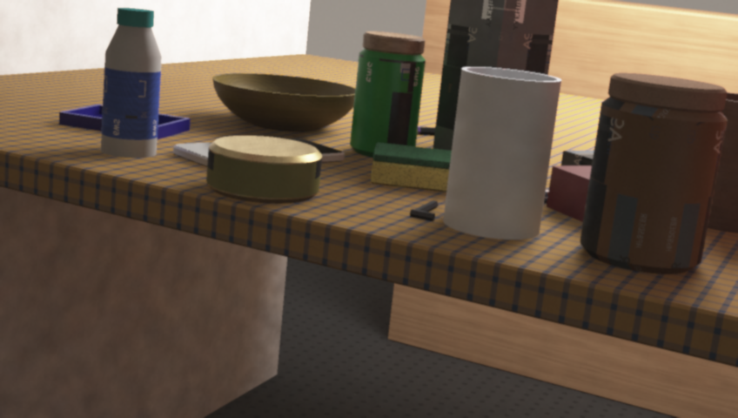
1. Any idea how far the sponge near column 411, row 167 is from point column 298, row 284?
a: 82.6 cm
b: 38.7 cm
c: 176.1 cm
c
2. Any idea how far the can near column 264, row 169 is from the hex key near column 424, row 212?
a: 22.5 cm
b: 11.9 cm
b
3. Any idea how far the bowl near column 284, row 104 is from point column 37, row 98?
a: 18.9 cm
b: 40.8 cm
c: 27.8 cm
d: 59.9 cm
c
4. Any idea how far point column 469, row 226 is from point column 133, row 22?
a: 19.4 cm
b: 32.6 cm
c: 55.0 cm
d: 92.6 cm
b
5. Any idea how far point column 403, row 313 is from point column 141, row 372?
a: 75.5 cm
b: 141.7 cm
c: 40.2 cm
a
